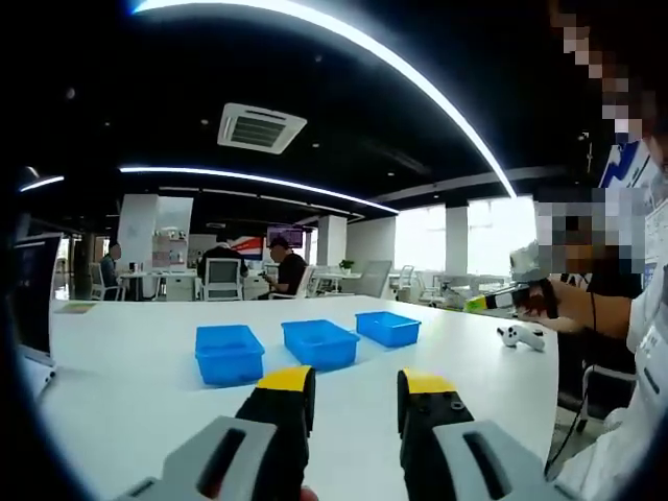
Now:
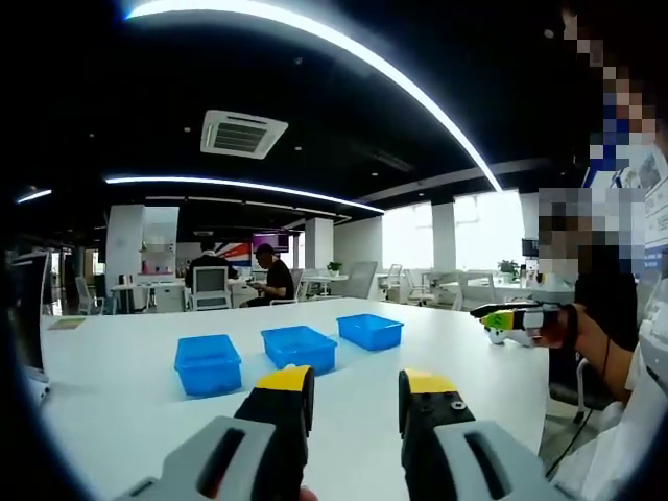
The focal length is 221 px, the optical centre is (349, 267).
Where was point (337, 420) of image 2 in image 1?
[361, 411]
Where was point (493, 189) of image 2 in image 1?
[507, 194]
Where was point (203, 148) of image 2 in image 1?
[220, 141]
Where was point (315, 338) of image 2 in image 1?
[336, 332]
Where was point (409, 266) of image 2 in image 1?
[421, 268]
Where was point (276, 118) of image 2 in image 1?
[294, 114]
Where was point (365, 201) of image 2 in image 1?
[380, 201]
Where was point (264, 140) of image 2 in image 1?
[282, 135]
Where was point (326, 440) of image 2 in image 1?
[351, 431]
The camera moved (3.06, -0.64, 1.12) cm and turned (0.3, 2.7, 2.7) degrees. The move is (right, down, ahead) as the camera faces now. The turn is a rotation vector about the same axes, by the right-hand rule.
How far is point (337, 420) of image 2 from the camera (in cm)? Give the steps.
Same point in image 1: (361, 411)
Lens distortion: too large to triangulate
Estimated depth ≈ 25.4 cm
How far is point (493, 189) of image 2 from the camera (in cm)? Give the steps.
Same point in image 1: (507, 194)
Lens distortion: too large to triangulate
Estimated depth ≈ 349.2 cm
